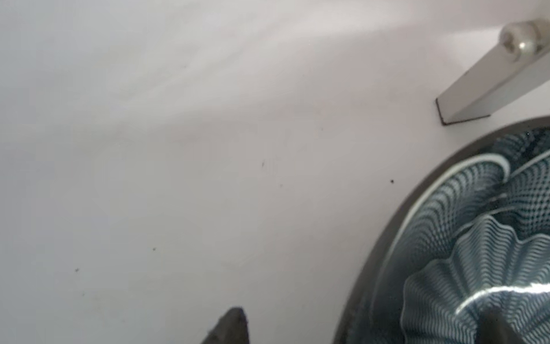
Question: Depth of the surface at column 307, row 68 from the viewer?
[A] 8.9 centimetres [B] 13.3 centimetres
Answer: B

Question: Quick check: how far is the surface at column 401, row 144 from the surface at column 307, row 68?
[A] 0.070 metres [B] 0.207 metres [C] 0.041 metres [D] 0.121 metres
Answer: C

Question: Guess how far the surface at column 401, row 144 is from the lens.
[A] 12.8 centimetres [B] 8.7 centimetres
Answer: A

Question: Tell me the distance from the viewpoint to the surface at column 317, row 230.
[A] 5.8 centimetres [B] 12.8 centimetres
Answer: B

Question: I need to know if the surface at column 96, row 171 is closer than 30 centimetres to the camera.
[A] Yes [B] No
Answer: A

